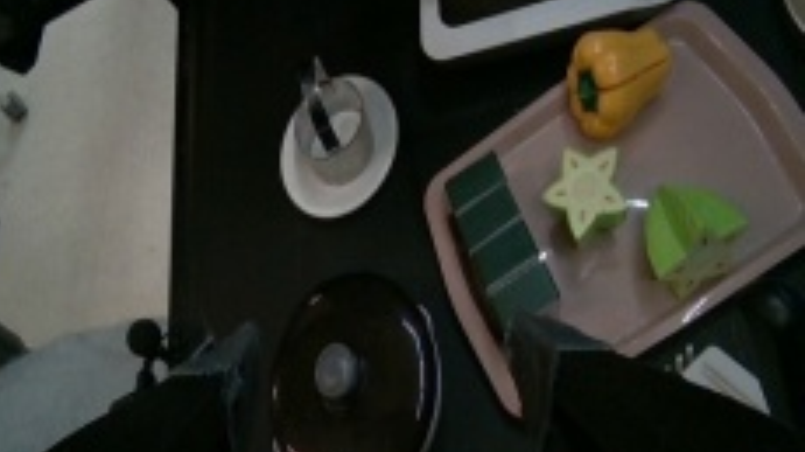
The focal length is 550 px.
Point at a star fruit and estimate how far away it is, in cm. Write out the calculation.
Location: (586, 190)
Edges: (544, 199), (616, 190)
Apparent span = sqrt((616 - 544)**2 + (199 - 190)**2) = 73 px
Actual span ~ 4.4 cm
Depth = focal length * actual span / apparent span = 550 * 4.4 / 73 = 33.2 cm
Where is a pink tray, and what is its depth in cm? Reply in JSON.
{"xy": [666, 141], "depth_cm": 36.5}
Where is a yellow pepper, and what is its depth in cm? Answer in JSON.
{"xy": [617, 71], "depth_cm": 35.9}
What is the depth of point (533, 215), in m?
0.383
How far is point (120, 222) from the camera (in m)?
1.488
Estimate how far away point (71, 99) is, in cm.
176.0
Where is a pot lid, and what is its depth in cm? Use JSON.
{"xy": [348, 387], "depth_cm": 32.7}
